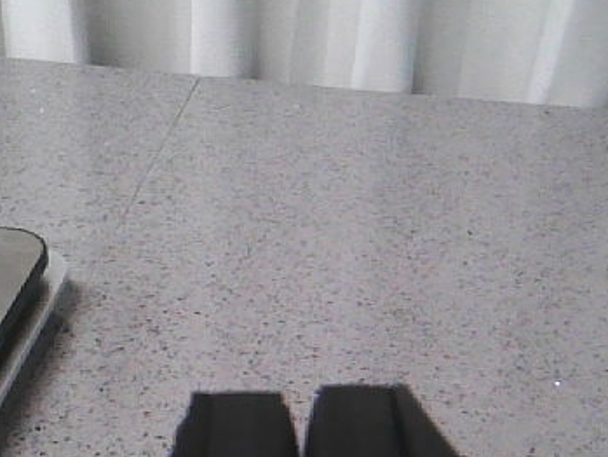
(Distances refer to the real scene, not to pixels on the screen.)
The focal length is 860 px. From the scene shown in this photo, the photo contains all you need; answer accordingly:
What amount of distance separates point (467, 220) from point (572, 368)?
0.440 ft

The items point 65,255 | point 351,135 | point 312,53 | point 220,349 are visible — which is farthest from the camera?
point 312,53

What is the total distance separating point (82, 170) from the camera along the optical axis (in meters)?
0.537

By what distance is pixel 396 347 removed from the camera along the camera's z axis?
1.333 feet

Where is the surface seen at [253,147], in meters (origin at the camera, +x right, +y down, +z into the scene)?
(-0.034, -0.055, 0.580)

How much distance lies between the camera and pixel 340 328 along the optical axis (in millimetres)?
415

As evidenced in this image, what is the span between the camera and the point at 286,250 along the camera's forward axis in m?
0.473

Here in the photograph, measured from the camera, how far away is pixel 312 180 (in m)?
0.546

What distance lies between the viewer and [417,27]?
67.3 cm

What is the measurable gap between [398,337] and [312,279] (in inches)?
2.38

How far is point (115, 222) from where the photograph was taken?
486 millimetres

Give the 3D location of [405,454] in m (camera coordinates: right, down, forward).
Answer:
(0.011, 0.025, 0.095)

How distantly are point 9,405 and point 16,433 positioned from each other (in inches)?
0.68

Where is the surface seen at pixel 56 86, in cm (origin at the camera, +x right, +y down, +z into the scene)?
(-18.9, -10.8, 65.0)

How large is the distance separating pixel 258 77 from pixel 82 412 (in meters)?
0.406

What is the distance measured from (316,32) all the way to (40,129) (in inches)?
9.28

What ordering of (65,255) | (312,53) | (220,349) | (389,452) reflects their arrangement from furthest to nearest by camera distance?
(312,53) → (65,255) → (220,349) → (389,452)

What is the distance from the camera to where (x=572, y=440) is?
362mm

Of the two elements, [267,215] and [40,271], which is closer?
[40,271]

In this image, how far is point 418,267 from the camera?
467 millimetres

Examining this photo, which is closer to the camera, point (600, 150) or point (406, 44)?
point (600, 150)

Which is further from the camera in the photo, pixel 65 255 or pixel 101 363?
pixel 65 255

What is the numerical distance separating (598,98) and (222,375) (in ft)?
1.455
